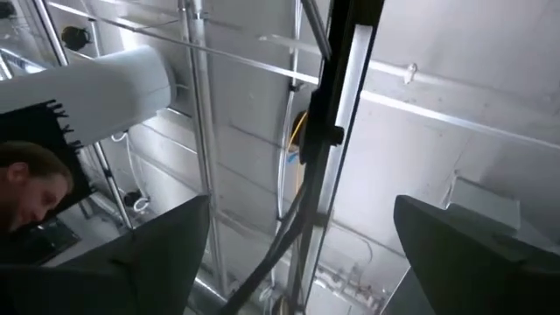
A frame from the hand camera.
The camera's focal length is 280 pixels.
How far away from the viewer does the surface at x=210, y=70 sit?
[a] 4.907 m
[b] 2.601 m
b
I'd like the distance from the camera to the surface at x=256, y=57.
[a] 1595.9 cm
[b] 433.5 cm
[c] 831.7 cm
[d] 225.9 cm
d
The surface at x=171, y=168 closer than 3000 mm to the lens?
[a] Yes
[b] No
b
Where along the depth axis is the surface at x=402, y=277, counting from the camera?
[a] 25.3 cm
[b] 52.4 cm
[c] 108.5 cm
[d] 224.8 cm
d
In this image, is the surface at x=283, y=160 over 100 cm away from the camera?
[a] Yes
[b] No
a
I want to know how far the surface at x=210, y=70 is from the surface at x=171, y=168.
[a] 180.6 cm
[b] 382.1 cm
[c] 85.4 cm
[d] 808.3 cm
a
